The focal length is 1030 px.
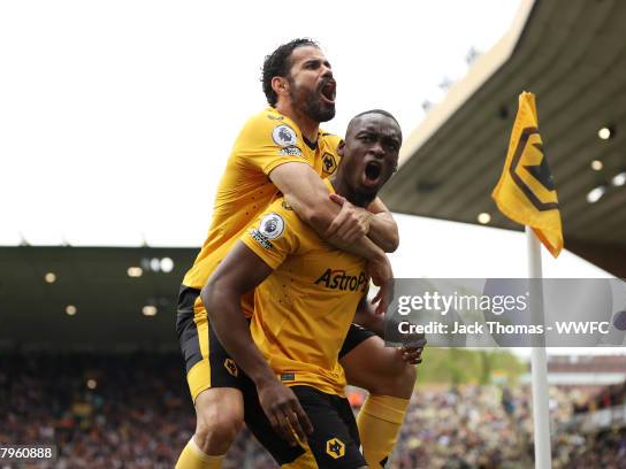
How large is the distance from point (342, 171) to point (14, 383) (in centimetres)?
3234

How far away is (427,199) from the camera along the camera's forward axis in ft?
85.4

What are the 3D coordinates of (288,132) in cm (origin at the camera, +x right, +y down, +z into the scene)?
(-10, -43, 436)

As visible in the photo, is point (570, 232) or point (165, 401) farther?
point (165, 401)

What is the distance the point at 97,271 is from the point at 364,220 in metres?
26.1

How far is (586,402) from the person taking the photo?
103ft

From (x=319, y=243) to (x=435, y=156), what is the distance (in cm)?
1891

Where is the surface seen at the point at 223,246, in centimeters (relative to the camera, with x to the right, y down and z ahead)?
(-40, 5, 460)

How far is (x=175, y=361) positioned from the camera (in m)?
37.7

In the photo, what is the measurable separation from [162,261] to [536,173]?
2242 cm

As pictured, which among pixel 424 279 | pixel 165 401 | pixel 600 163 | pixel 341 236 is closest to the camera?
pixel 341 236

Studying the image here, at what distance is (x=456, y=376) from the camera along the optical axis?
73.5m

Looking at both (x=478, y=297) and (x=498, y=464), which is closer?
(x=478, y=297)

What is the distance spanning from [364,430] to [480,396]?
130 ft

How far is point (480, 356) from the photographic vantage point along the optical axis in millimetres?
74220

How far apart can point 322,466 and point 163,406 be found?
31.0 m

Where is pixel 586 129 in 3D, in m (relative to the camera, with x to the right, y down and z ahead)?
(5.60, -2.16, 20.97)

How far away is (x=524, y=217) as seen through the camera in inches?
272

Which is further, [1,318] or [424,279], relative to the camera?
[1,318]

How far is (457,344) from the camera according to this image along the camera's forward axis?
18.7 feet

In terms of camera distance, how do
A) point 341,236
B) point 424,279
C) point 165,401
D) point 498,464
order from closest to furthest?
1. point 341,236
2. point 424,279
3. point 498,464
4. point 165,401

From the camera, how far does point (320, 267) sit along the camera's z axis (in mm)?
4121

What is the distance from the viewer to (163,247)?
1069 inches
